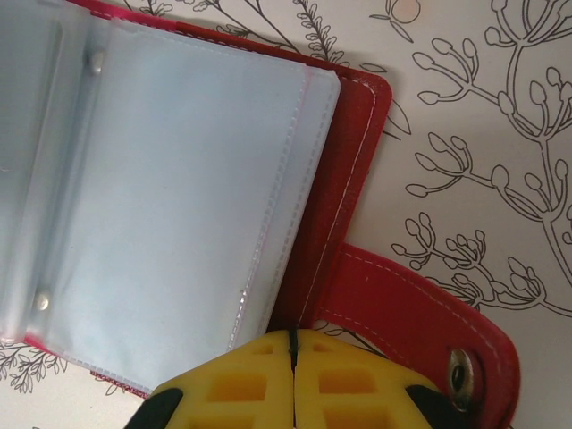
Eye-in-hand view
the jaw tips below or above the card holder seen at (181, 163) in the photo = below
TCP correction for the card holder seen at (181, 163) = left 0.03 meters, then up 0.05 meters
